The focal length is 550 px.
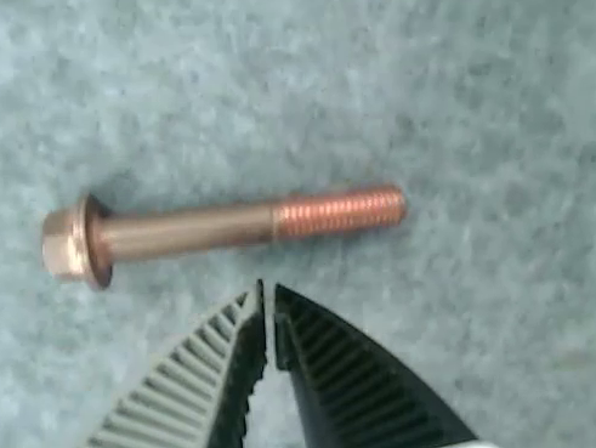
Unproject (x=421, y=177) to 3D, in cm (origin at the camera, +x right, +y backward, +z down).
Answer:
(3.2, -14.0, -1.2)

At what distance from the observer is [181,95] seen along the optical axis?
13.3 cm

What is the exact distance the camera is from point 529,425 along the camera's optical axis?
16.6 cm

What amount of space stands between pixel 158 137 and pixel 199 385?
66mm

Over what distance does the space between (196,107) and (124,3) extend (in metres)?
0.03

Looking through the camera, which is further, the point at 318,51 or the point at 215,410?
the point at 318,51

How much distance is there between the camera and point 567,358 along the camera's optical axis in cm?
15.9

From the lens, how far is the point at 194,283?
0.14 m

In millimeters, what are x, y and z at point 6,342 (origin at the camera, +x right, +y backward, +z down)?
(-78, -151, 32)

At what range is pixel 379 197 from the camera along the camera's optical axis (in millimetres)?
134

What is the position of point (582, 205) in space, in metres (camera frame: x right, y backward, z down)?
(0.075, -0.144, -0.005)

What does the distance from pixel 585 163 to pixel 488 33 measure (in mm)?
42

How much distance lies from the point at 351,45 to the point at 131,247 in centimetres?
6.9

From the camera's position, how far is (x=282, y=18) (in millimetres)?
128

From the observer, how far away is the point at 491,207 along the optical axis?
0.471 feet

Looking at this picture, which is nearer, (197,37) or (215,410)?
(215,410)

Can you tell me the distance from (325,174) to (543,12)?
0.06 meters

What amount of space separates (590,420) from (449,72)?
0.380 ft

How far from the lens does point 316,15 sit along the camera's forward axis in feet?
0.42

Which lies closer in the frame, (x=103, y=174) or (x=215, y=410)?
(x=215, y=410)

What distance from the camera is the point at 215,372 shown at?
9.6cm
